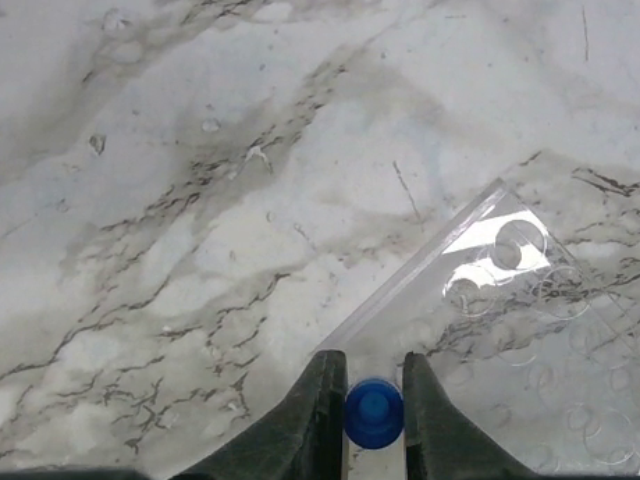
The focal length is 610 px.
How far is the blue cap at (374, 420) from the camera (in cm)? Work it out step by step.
True size ≈ 1.4 cm
Endpoints: (374, 379), (374, 448)
Size in the image = 448 - 379 = 69 px
Distance = focal length * true size / size in the image = 610 * 1.4 / 69 = 12.4 cm
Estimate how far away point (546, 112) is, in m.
0.209
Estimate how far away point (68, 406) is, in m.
0.207
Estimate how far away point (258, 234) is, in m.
0.209
